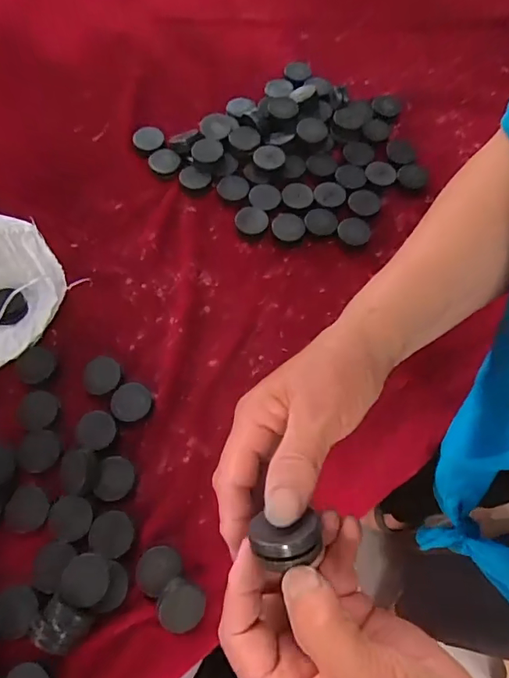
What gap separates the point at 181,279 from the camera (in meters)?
0.453

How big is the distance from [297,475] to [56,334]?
28.5cm

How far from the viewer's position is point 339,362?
0.809ft

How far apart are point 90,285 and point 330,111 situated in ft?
1.064

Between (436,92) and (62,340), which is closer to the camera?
(62,340)

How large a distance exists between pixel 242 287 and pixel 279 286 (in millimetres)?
37

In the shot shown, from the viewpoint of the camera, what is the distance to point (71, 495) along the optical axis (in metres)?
0.356

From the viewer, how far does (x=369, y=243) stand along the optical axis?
1.537 feet

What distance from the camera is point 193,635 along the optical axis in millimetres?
332

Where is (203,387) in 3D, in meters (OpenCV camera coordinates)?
(-0.045, 0.043, 0.410)

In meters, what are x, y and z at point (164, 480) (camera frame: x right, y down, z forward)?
(-0.072, 0.113, 0.373)

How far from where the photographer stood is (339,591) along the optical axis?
0.772 ft

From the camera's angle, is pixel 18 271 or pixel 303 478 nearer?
pixel 303 478

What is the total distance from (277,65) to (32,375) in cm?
51.2

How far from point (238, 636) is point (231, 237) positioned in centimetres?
35.5

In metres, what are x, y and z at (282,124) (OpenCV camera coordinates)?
(0.030, -0.232, 0.507)

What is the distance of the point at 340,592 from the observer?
0.771 ft

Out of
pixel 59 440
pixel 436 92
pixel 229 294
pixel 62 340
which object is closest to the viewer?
pixel 59 440

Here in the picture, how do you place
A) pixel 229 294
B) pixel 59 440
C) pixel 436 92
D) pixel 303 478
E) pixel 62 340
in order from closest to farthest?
pixel 303 478
pixel 59 440
pixel 62 340
pixel 229 294
pixel 436 92

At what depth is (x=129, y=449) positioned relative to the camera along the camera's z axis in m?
0.377

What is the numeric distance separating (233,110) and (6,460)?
16.28 inches

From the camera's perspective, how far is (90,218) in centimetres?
46.5

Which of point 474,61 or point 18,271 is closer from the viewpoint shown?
point 18,271
